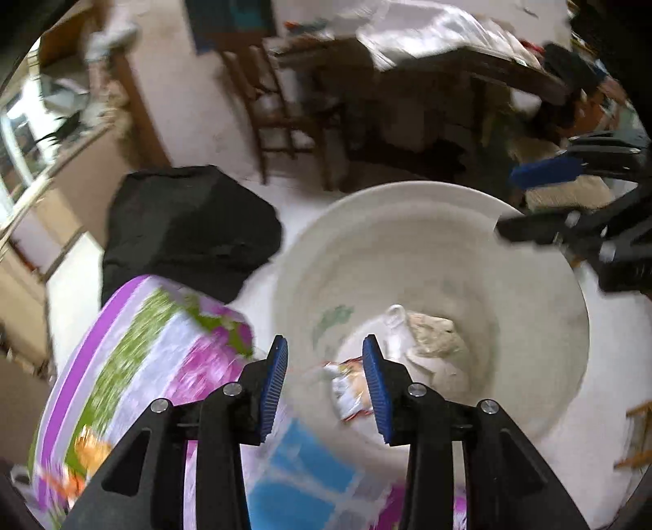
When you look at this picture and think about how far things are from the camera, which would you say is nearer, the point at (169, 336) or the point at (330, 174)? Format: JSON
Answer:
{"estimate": "point at (169, 336)"}
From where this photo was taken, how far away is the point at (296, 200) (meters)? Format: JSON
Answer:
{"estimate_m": 1.195}
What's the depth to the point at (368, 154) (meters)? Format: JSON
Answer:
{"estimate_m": 1.027}
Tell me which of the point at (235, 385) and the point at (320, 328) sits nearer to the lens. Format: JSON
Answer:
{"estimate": "point at (235, 385)"}
